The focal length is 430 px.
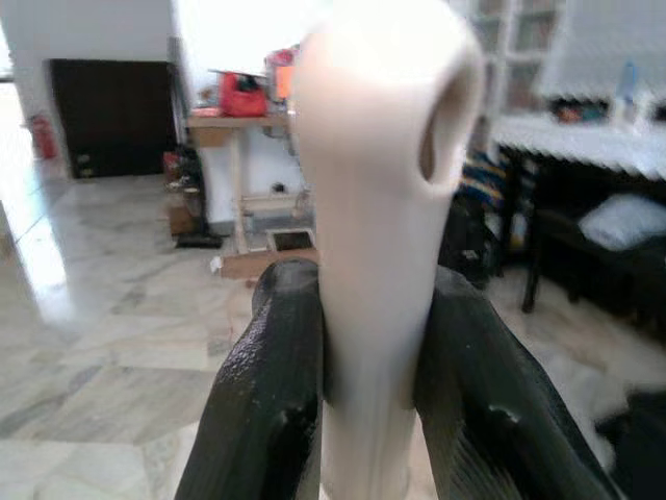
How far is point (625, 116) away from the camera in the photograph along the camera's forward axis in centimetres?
138.6

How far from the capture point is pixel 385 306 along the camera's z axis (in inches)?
2.70

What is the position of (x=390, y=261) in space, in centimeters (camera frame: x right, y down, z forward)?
(0.8, 0.2, 6.4)

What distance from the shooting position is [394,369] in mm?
77

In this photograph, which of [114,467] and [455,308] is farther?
[114,467]

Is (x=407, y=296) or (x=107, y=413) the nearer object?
(x=407, y=296)

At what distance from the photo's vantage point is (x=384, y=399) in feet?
0.267

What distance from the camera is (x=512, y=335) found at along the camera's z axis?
70mm

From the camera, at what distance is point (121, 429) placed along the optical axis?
1111 mm

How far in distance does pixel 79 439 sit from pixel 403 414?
4.230 feet

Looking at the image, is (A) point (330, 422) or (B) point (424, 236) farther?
(A) point (330, 422)

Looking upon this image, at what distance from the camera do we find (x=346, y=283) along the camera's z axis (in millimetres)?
68

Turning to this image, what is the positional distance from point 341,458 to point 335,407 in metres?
0.017

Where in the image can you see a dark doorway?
[110, 114]

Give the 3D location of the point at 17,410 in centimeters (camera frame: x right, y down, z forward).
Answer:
(-87.7, 45.1, 116.5)

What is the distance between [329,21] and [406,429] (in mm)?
83

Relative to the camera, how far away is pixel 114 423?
3.700 feet
